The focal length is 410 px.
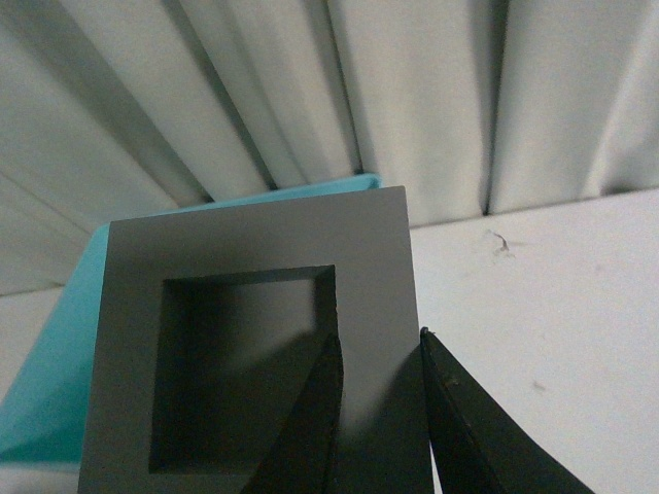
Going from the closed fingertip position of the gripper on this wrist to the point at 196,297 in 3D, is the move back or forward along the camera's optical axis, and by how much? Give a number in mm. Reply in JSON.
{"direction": "forward", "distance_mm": 19}

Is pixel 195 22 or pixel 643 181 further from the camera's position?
pixel 643 181

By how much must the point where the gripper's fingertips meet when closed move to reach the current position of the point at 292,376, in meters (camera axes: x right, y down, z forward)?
(-0.018, 0.010, 0.008)

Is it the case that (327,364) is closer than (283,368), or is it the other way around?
(327,364)

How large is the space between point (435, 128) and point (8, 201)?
42.9 cm

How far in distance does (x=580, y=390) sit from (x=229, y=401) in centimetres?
30.3

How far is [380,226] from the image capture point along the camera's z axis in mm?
103

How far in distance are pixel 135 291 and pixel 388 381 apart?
2.75 inches

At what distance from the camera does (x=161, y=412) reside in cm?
10.0

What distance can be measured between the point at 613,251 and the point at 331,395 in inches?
15.15

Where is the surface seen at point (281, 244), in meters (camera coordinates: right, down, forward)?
(-0.013, -0.002, 0.106)

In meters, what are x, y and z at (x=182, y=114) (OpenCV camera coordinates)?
(-0.115, -0.107, 0.319)

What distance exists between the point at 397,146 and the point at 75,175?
301 mm

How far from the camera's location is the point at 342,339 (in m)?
0.095

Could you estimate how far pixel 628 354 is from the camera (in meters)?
0.314

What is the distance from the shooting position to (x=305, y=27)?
262 millimetres

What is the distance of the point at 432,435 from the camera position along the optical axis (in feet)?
0.293

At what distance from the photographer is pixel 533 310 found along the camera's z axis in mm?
355

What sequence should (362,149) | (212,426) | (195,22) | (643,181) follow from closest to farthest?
1. (212,426)
2. (195,22)
3. (362,149)
4. (643,181)

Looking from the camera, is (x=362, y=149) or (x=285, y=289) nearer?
(x=285, y=289)

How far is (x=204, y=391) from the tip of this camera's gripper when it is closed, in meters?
0.046

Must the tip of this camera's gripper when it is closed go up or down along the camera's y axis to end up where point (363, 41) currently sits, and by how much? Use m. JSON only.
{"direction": "up", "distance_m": 0.156}

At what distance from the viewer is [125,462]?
95 millimetres

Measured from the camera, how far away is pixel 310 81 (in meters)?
0.292

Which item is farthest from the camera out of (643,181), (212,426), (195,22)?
(643,181)

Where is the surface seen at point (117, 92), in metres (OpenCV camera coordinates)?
(-0.171, -0.129, 0.328)

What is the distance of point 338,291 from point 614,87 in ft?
0.976
